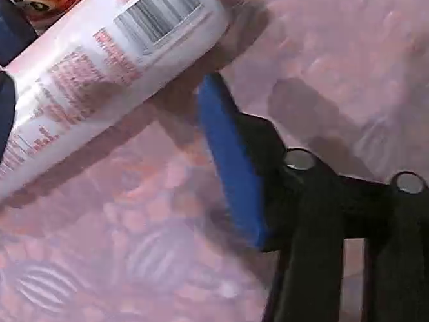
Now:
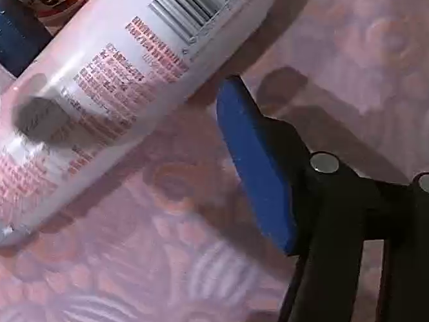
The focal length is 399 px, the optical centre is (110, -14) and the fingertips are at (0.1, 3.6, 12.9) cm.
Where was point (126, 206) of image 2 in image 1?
[81, 190]
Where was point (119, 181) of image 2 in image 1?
[79, 168]
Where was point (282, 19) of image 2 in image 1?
[237, 44]
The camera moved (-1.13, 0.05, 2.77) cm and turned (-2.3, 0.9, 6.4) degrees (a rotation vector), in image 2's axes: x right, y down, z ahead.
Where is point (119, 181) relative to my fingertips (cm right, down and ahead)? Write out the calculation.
Match in image 1: (79, 168)
Lens distortion: significant, but it mostly cancels in the depth
With the camera's turn undone = (79, 168) rotated by (2.3, -0.9, -6.4) degrees = (93, 152)
Shift in y = 152 - 181 = -29 px
Pixels from centre = 152 - (-14) = 166 px
Depth = (focal length * move down - pixels from centre * move ahead) / shift = (399 * 0.05 - 166 * 2.77) / (-29) = (19.95 - 459.82) / (-29) = -439.87 / (-29) = 15.2 cm
Right of the camera: about 0.4 cm
Down from the camera: about 8.1 cm
From the fingertips = (right, down, depth) - fingertips = (0.4, 8.1, 15.2) - (0.1, 3.6, 12.9) = (0.3, 4.5, 2.3) cm
Would closing now pinch that exact spot? no
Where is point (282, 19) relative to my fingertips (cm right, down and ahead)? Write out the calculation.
Match in image 1: (237, 44)
Lens distortion: too large to triangulate
Depth: about 14.8 cm
Right of the camera: about 6.8 cm
Down from the camera: about 1.3 cm
From the fingertips = (right, down, depth) - fingertips = (6.8, 1.3, 14.8) - (0.1, 3.6, 12.9) = (6.7, -2.3, 1.9) cm
Would closing now pinch that exact spot? no
